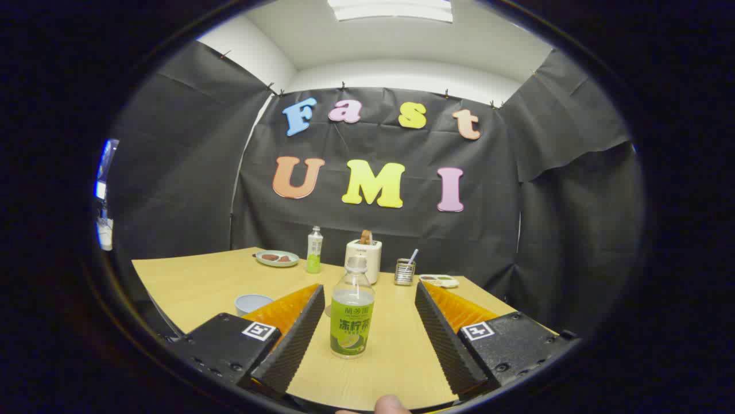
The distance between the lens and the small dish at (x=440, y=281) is 23.8 inches.
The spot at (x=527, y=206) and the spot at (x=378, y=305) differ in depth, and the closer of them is the spot at (x=378, y=305).
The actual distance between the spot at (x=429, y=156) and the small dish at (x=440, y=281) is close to 31.0 inches.
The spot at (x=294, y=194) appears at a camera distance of 40.7 inches.
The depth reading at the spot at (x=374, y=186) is 40.2 inches.
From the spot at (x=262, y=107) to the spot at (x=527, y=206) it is 79.4 inches.
